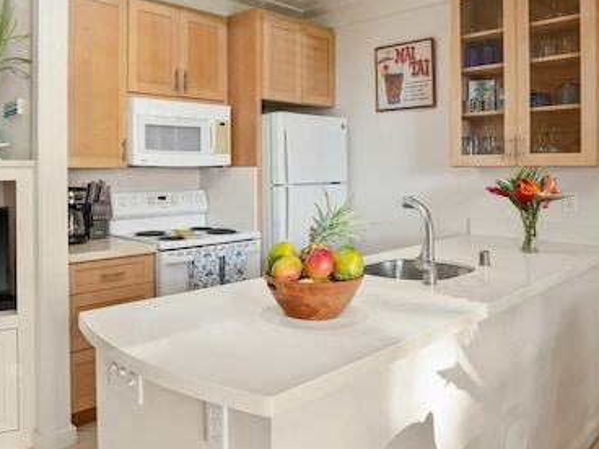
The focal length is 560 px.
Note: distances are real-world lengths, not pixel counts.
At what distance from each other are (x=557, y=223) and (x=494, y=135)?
613 millimetres

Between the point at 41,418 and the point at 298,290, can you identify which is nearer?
the point at 298,290

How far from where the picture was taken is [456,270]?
8.27 ft

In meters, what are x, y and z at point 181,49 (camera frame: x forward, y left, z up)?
(3.53, 0.76, 1.13)

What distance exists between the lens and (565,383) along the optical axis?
8.41 ft

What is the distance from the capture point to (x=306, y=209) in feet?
12.7

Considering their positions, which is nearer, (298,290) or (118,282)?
(298,290)

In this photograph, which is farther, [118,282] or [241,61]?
[241,61]

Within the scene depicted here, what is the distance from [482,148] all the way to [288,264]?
2.09 m

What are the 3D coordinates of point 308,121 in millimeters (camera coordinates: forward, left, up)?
(3835, -59, 715)

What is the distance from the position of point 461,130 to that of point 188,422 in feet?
8.10

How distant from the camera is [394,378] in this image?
4.84ft

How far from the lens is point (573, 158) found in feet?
9.48

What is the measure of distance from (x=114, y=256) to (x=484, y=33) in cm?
238

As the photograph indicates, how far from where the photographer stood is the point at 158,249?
3132mm

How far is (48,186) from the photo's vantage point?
2633 millimetres

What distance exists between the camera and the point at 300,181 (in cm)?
381

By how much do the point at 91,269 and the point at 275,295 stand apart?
67.1 inches

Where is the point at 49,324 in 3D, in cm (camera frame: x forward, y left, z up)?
(269, 119, -47)

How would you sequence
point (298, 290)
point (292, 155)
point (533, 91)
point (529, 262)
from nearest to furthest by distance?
1. point (298, 290)
2. point (529, 262)
3. point (533, 91)
4. point (292, 155)

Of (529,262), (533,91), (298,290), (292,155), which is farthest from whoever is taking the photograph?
(292,155)

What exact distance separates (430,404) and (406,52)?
111 inches

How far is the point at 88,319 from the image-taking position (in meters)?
1.57
